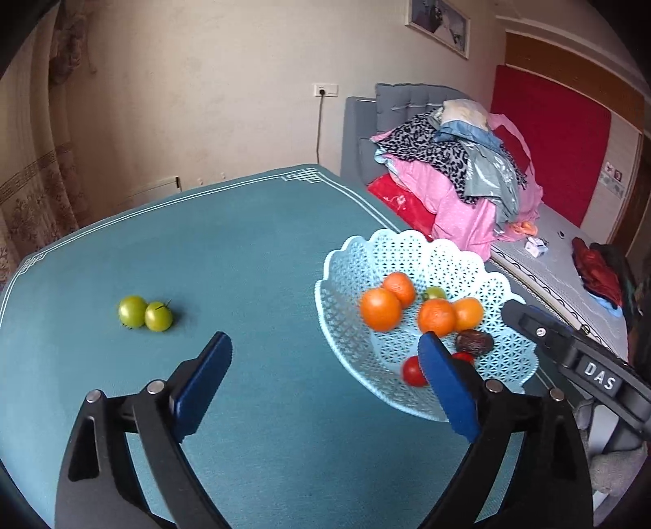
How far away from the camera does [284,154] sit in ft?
4.84

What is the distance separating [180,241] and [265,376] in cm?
24.1

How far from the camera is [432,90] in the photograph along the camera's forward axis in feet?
4.93

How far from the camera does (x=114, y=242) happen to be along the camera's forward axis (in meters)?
0.30

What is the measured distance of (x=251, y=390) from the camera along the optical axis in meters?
0.18

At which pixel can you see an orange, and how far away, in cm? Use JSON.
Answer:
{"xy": [381, 309], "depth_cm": 21.5}

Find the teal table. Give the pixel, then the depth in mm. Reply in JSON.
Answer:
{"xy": [244, 252], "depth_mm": 312}

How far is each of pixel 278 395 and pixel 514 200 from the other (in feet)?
4.37

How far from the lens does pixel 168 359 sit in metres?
0.19

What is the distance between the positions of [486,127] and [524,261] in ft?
3.15

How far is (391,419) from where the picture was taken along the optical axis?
17.2 cm

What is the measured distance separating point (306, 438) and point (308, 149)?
65.52 inches

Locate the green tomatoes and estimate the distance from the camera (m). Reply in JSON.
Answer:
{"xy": [149, 313], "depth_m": 0.198}

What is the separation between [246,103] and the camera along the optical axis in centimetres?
114.8

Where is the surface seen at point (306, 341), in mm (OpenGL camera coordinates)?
(-16, -69, -226)

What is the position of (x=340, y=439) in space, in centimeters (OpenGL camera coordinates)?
(1.3, -13.2, -15.9)

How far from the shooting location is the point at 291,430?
0.534ft

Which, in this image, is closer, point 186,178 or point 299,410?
point 299,410

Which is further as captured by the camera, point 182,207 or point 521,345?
point 182,207

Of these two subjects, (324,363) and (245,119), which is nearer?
(324,363)
